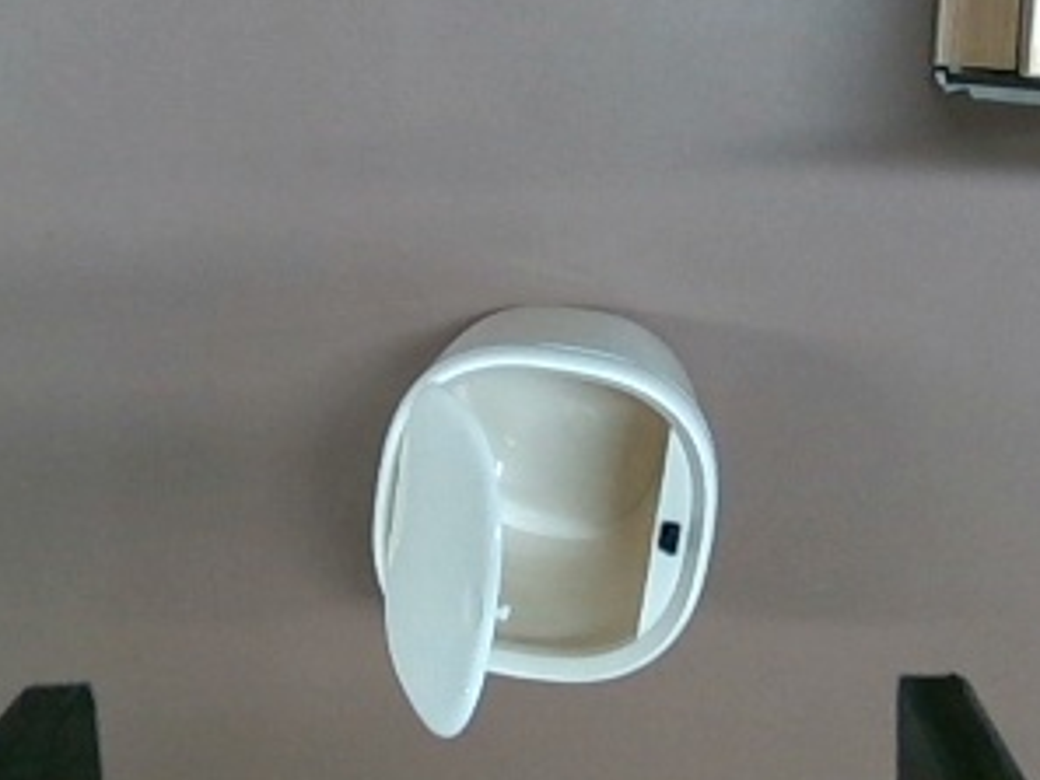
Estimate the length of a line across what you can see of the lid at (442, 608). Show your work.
Real span ~ 12.8 cm
Edges: (442, 390), (442, 736)
Apparent span = 736 - 390 = 346 px
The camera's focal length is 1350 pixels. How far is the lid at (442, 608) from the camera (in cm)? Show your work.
Depth = focal length * real span / apparent span = 1350 * 12.8 / 346 = 49.9 cm
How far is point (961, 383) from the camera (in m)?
0.655
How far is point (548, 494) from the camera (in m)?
0.643
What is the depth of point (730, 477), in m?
0.663
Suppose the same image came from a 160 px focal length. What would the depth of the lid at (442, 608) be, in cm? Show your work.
Depth = focal length * real span / apparent span = 160 * 12.8 / 346 = 5.9 cm
